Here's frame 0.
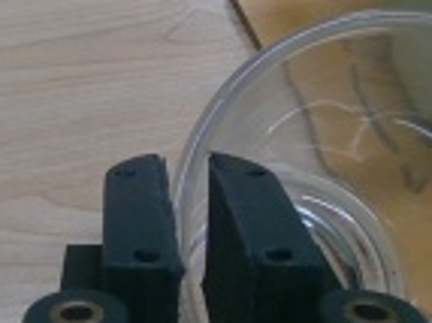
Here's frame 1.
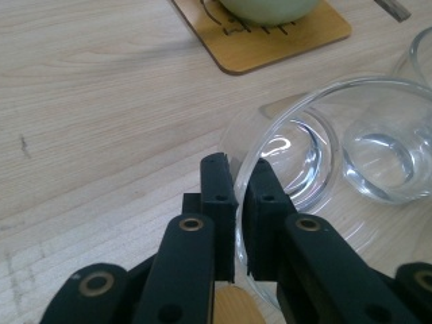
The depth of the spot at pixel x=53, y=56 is 8.4 inches.
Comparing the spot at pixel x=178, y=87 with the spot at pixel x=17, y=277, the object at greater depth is the spot at pixel x=178, y=87.
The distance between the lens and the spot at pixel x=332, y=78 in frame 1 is 9.7 inches.
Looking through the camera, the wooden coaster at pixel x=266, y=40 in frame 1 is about 9.8 inches away.
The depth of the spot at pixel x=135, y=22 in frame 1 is 9.5 inches.
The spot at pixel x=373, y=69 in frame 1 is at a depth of 10.2 inches.
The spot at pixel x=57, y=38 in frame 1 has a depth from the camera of 8.7 inches.
